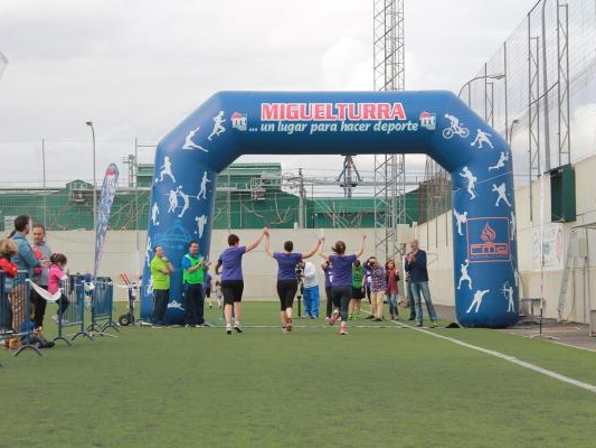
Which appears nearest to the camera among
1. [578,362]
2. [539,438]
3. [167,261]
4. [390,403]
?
[539,438]

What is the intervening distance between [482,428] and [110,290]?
14220mm

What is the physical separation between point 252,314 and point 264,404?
22962 mm

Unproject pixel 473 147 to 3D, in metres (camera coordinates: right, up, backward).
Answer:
(3.61, 1.58, -21.83)

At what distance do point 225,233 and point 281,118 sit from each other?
111 ft

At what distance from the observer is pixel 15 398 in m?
8.90

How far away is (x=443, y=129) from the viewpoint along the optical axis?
21898 mm

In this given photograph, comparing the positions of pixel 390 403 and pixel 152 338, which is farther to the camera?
pixel 152 338

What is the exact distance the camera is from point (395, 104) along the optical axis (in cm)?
2196

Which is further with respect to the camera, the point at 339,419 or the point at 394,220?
the point at 394,220

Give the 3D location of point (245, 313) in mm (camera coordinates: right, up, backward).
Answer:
(-1610, -2723, -32389)

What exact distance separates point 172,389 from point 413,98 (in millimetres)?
13717

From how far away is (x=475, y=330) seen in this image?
20215 millimetres

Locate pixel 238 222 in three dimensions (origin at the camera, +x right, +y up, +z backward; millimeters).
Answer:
(-3192, 90, -56934)

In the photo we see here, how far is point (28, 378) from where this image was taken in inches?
422

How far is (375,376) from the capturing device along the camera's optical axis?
10.7 metres

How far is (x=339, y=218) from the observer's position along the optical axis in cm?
5856

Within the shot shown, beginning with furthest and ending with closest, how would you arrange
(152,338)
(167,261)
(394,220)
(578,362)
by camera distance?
(394,220) > (167,261) > (152,338) > (578,362)

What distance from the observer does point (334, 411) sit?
7.91 m

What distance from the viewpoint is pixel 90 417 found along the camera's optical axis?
25.2 feet

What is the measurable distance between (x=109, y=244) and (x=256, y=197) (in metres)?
8.24

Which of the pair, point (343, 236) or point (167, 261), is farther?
point (343, 236)

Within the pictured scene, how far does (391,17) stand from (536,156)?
25.2 m
